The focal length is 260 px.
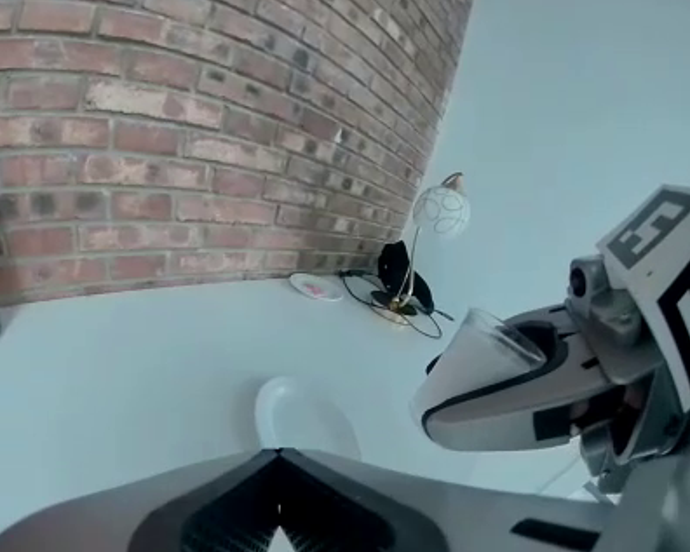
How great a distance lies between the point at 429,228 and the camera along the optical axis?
63.2 cm

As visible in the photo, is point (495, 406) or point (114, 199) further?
point (114, 199)

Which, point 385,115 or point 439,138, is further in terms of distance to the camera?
point 439,138

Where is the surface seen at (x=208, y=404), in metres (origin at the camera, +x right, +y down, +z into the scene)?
(-0.159, 0.153, 0.257)

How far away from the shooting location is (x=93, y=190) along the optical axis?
0.296m

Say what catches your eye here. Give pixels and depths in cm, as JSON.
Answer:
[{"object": "dish", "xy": [305, 413], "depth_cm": 30.6}]

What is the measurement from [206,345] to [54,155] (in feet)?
1.261

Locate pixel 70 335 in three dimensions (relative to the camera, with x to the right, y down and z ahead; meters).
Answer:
(-0.391, 0.069, 0.242)

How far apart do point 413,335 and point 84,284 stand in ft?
2.467

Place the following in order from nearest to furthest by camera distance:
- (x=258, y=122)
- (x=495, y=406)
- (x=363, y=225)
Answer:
(x=495, y=406)
(x=258, y=122)
(x=363, y=225)

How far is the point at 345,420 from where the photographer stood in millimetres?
319

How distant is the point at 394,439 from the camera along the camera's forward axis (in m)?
0.331

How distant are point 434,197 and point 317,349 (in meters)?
0.426

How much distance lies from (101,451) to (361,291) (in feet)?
2.497

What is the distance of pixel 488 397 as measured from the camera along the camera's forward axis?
0.387 feet

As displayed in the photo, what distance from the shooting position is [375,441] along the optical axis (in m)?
0.313

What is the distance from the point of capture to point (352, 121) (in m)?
0.676

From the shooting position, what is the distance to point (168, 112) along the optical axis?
1.142 ft
